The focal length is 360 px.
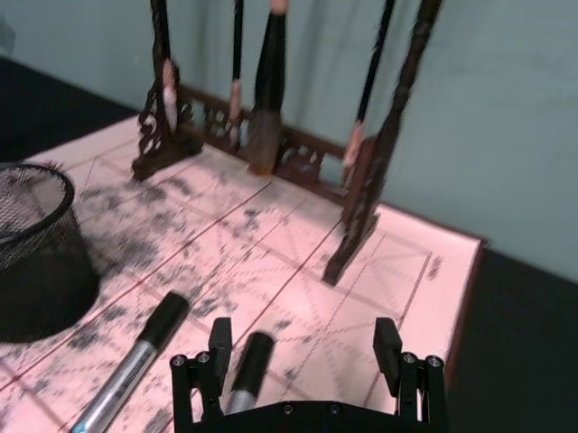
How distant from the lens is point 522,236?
37.8cm

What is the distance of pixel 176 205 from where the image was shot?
15.10 inches

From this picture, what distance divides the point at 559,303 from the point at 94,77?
2.297 ft

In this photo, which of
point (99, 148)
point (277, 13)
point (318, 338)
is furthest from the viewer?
point (99, 148)

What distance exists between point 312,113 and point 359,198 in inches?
6.77

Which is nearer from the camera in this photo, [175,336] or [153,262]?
[175,336]

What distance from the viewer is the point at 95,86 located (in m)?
0.593

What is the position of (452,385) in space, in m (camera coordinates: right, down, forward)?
(0.119, 0.122, 0.253)

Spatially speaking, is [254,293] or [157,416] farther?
[254,293]

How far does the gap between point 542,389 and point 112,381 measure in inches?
11.79

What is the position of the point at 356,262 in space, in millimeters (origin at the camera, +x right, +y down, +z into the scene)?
(67, 45, 345)

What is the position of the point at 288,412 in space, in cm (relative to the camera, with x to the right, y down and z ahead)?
(0.0, 5.7, 10.3)

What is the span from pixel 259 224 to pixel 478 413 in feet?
0.799

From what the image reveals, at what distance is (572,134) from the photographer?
31.2 cm

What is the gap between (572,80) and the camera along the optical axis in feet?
0.964

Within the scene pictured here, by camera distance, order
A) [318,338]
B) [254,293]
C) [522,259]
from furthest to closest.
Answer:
[522,259], [254,293], [318,338]

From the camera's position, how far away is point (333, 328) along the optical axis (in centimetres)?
28.5

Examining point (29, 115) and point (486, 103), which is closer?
point (486, 103)

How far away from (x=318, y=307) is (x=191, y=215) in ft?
0.543

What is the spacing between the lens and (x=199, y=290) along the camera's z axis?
0.301 meters

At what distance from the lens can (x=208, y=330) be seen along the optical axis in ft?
0.896

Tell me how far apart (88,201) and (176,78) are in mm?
159

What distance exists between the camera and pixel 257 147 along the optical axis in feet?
1.038
